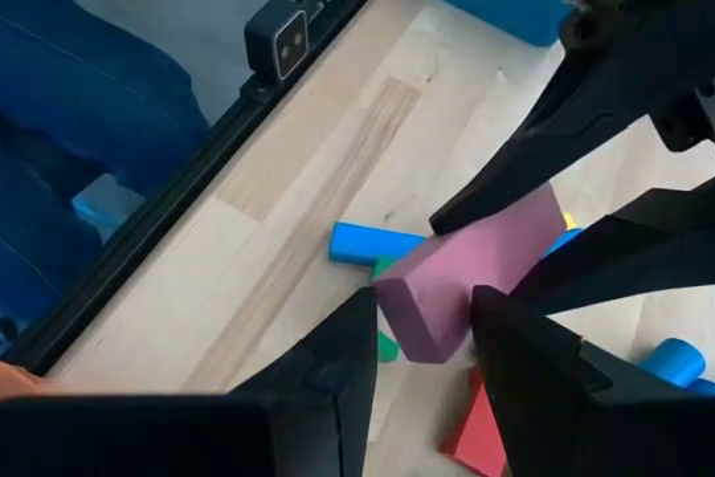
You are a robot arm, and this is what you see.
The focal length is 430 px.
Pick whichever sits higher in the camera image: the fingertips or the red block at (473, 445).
the fingertips
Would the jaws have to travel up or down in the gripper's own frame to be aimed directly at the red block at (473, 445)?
down
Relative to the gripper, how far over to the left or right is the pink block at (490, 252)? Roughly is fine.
right: 21 mm
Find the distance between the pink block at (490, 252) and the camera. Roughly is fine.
121 mm
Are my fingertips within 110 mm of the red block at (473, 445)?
no
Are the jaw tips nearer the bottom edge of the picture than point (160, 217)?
yes
